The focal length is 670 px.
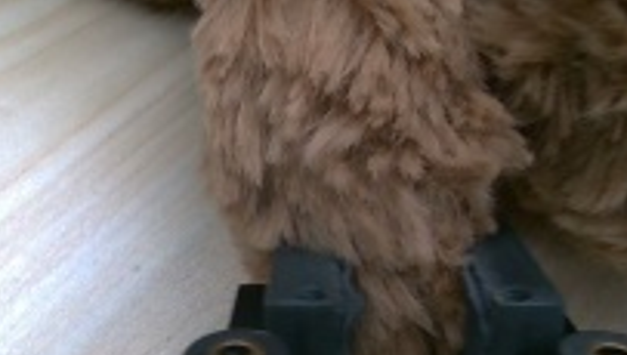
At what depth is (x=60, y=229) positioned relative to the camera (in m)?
0.128

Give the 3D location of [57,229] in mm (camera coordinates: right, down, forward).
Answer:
(-49, 10, 128)

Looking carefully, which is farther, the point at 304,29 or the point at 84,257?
the point at 84,257

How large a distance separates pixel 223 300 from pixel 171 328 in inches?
0.43

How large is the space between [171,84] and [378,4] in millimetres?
79

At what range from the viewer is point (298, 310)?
2.97 inches

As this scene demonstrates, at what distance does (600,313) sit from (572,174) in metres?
0.042

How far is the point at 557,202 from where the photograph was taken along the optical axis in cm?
9.8

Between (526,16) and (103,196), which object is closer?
(526,16)

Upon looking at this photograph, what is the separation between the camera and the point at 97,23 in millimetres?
159

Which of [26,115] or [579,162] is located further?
[26,115]

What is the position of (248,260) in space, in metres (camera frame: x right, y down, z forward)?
(-0.009, 0.012, 0.092)

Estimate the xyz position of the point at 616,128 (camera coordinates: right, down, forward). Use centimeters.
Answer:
(4.0, -0.6, 8.8)

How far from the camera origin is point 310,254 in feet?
0.286

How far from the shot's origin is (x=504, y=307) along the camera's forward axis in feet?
0.246

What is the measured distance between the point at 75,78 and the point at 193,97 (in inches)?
1.01

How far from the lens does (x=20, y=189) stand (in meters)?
0.131

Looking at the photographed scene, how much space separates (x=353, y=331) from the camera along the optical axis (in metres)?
0.086

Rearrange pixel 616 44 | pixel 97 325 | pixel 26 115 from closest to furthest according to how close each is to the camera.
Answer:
pixel 616 44 → pixel 97 325 → pixel 26 115

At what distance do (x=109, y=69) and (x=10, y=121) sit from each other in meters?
0.024

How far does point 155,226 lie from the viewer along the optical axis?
0.131 meters

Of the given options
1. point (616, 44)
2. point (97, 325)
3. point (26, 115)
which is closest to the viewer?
point (616, 44)

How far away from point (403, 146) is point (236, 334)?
0.031m
